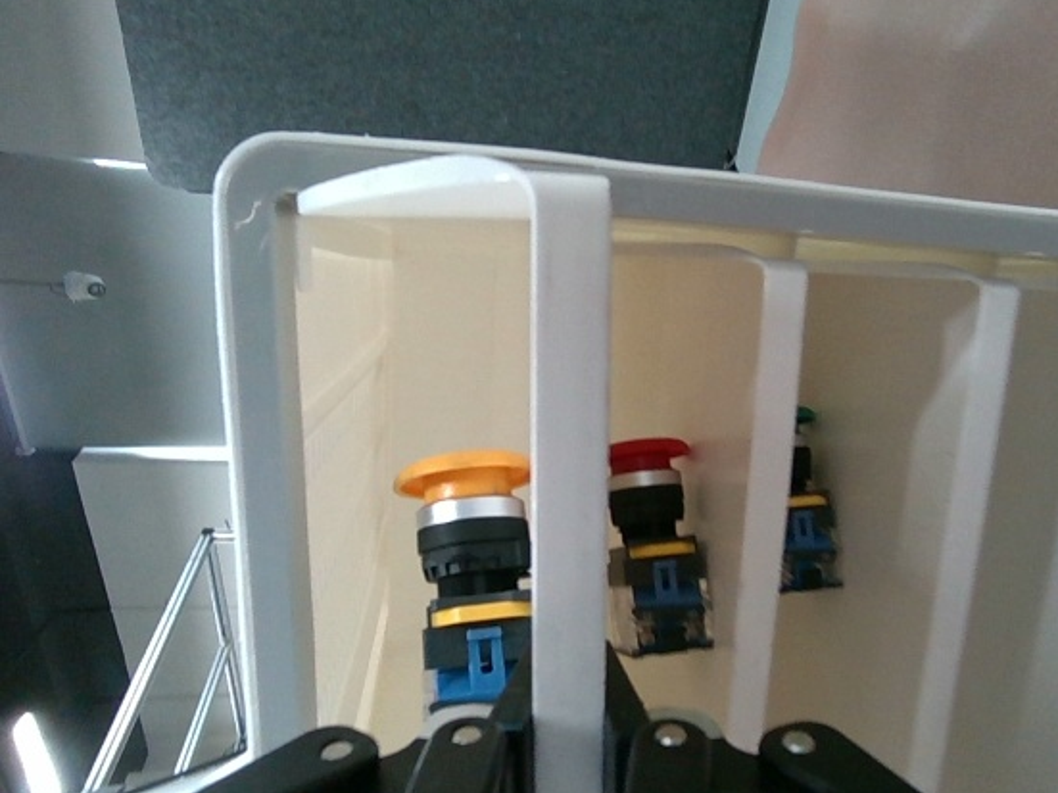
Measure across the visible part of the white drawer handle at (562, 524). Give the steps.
True size ≈ 1.2 cm
Edges: (531, 525), (605, 524)
Apparent size = √((605 − 531)² + (525 − 524)²) = 74 px
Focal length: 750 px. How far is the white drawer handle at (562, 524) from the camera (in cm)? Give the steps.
Depth = focal length × true size ÷ apparent size = 750 × 1.2 ÷ 74 = 12.2 cm
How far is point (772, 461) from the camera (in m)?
0.208
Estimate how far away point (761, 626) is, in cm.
21.9
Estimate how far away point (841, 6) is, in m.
0.495
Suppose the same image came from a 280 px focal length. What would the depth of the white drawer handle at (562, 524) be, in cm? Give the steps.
Depth = focal length × true size ÷ apparent size = 280 × 1.2 ÷ 74 = 4.5 cm
